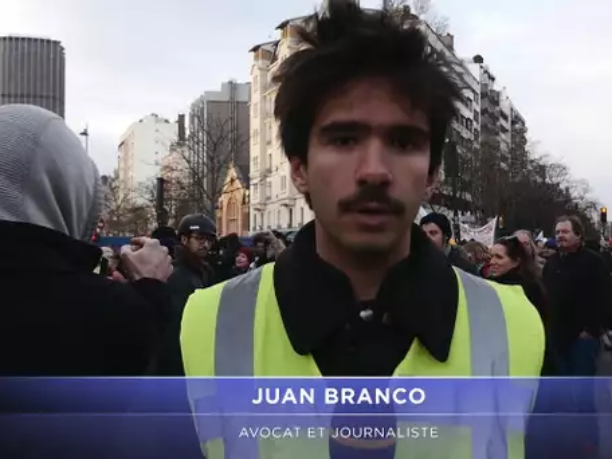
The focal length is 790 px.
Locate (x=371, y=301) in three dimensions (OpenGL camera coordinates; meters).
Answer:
(0.13, -0.15, -1.63)

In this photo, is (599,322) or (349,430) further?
(599,322)

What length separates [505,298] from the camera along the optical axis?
5.56 ft

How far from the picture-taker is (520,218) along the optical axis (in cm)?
4288

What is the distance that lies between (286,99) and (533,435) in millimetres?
832

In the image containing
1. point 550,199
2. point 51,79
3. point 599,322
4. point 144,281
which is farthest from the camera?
point 550,199

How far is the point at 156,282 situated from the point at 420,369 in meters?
1.01

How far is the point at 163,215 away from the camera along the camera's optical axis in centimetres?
1719

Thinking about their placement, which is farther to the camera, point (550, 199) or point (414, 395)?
point (550, 199)

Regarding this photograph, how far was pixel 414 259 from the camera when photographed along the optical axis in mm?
1667

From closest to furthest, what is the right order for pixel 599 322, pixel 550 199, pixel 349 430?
pixel 349 430, pixel 599 322, pixel 550 199

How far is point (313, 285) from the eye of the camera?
1.63 meters

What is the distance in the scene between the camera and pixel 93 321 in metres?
1.70

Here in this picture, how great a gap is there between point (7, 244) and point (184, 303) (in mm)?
399

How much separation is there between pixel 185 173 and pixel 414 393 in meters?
48.0

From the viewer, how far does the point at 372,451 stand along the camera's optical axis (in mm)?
1475

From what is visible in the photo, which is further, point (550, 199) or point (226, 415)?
point (550, 199)

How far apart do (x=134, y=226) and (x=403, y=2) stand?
194ft

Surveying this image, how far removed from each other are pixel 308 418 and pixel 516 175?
43.9 metres

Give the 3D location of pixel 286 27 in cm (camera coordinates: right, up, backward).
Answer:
(-5, 51, -199)

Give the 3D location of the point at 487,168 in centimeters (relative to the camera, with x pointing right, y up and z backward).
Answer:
(920, 309, -3968)

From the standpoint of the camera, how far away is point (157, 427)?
4.98 ft

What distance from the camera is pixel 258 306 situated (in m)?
1.65
